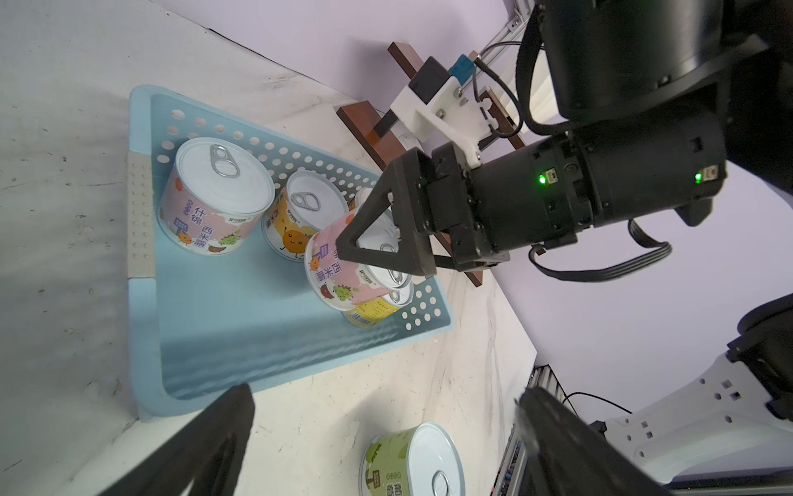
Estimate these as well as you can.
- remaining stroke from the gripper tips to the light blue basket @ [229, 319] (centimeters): 12.4
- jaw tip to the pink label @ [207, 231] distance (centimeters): 20.5
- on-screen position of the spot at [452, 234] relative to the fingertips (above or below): above
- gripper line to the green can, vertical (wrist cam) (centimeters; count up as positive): -16.4
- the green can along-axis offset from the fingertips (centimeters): 6.5
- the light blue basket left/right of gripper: left
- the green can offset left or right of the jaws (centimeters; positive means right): 1.8
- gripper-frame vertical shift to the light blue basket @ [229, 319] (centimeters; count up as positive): -7.3
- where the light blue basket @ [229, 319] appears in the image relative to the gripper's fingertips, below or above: above
